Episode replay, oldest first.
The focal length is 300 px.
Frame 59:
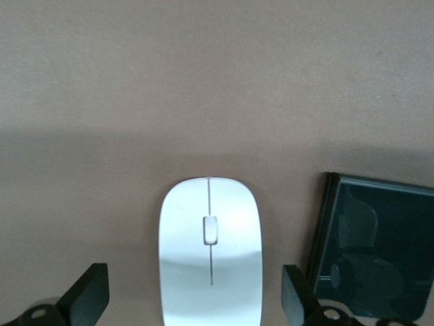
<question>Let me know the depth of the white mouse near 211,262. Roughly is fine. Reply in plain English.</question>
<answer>16cm or so.</answer>
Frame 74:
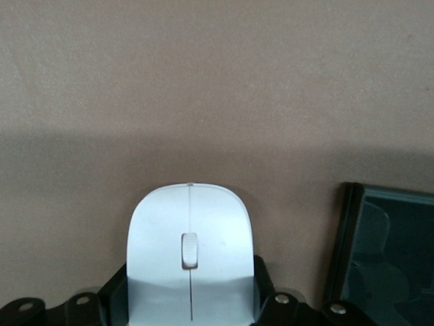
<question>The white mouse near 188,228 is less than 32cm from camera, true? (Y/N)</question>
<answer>Y</answer>
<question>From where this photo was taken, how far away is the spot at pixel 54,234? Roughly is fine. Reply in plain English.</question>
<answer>Depth: 14cm.</answer>
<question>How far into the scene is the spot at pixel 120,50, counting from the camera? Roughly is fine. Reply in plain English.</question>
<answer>Maybe 13cm.</answer>
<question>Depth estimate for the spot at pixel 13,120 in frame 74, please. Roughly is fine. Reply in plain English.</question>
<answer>Close to 14cm.</answer>
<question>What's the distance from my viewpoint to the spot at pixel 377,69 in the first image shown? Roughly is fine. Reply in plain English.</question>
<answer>17cm from the camera.</answer>
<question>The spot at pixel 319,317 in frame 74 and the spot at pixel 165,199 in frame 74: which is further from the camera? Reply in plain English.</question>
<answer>The spot at pixel 165,199 in frame 74, I'd say.</answer>
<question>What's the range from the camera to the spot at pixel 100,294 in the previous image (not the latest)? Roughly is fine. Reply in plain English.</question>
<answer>The spot at pixel 100,294 in the previous image (not the latest) sits about 14cm away.</answer>
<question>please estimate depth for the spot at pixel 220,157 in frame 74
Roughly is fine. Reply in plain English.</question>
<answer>That's 14cm.</answer>
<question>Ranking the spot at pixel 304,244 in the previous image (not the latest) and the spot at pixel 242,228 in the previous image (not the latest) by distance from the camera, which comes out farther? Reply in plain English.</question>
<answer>I'd go with the spot at pixel 304,244 in the previous image (not the latest).</answer>
